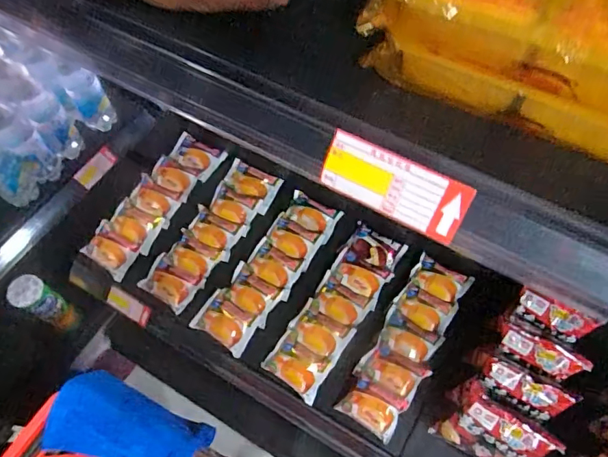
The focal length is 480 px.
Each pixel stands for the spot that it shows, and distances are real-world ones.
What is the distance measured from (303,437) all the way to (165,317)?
17.06 inches

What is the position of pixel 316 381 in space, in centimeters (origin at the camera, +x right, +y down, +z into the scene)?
(2.0, 24.7, 75.8)

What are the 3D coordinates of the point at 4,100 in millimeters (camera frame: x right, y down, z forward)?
(-506, -216, 813)

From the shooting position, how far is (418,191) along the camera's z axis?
11.46 inches

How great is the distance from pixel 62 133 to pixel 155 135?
20.0 centimetres

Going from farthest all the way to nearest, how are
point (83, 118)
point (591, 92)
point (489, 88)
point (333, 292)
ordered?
point (83, 118)
point (333, 292)
point (489, 88)
point (591, 92)

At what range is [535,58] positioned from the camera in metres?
0.237

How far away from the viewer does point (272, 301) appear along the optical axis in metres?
0.811

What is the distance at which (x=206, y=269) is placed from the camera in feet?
2.758

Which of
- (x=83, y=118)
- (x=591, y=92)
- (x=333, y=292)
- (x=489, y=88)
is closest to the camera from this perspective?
(x=591, y=92)

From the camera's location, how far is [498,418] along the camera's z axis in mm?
626

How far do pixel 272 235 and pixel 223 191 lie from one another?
138 millimetres

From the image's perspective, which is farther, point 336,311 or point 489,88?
point 336,311

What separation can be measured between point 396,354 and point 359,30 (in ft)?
2.000

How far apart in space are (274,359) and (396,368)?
0.198 meters

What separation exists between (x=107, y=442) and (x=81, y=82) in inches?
26.94

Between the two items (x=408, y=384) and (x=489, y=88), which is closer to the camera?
(x=489, y=88)

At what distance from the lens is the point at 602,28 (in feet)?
0.743

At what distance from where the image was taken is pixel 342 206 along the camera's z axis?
912 mm

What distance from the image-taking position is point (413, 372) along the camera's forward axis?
755 mm

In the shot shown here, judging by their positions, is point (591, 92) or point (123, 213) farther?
point (123, 213)

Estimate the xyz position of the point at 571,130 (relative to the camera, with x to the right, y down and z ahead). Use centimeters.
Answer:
(15.5, -5.7, 27.5)

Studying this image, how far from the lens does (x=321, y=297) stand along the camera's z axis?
82.0 centimetres
